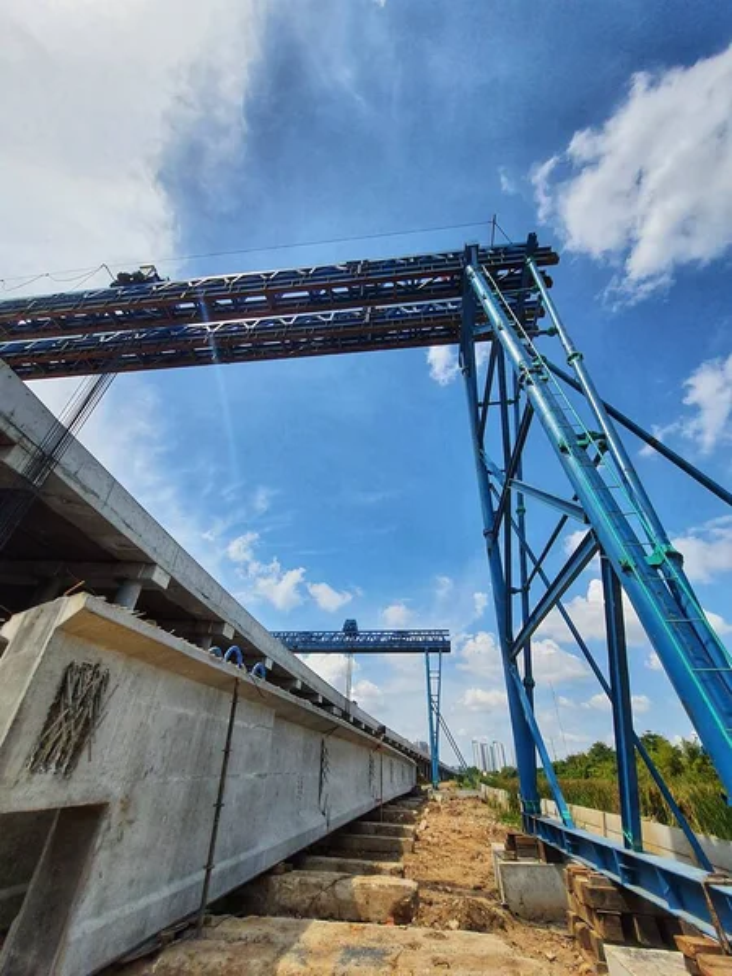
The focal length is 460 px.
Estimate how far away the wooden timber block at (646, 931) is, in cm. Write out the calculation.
Edge pixels: (635, 935), (663, 935)
Actual span ≈ 22.6 cm
Span in the image = 663 - 635 = 28 px
Distance = focal length · actual span / span in the image = 460 · 22.6 / 28 = 371.3 cm
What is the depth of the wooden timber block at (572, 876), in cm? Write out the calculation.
Edge pixels: (573, 862), (573, 893)
Actual span ≈ 29.3 cm
Span in the image = 893 - 862 = 31 px
Distance = focal length · actual span / span in the image = 460 · 29.3 / 31 = 434.8 cm
